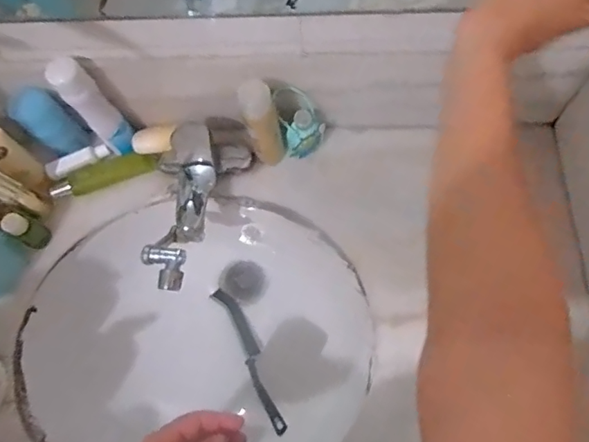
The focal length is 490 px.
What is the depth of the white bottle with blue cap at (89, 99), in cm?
56.5
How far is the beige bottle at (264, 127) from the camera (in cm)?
57.3
